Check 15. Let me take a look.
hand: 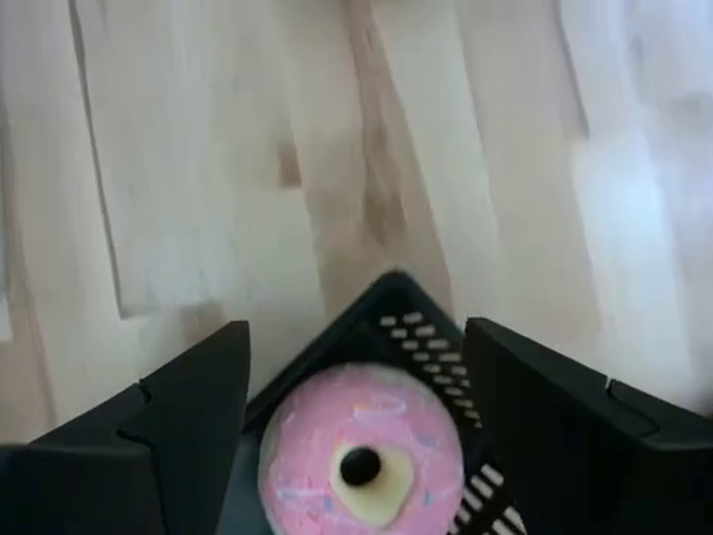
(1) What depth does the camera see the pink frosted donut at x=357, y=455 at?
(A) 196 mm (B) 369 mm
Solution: A
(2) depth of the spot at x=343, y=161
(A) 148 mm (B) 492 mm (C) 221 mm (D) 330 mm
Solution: C
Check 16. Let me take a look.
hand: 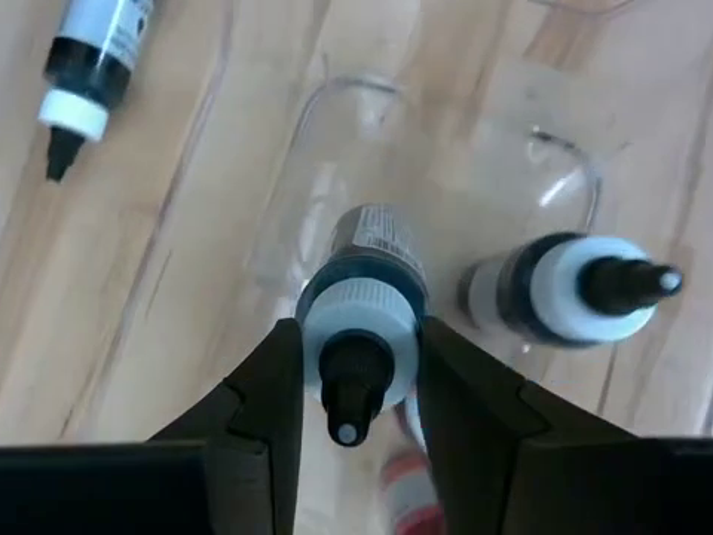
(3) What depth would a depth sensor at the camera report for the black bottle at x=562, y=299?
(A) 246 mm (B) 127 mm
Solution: B
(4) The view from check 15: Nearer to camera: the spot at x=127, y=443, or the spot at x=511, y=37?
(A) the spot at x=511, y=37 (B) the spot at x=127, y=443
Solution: B
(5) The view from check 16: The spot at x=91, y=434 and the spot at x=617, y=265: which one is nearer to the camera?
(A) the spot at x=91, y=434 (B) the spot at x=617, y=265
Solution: B
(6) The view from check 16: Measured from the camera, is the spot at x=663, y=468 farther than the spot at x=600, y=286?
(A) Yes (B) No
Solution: B
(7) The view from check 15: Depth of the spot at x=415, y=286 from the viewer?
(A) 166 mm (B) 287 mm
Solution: A
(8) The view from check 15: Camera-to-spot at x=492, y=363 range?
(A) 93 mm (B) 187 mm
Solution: A
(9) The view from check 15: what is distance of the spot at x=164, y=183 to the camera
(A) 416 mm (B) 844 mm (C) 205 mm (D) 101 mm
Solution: C
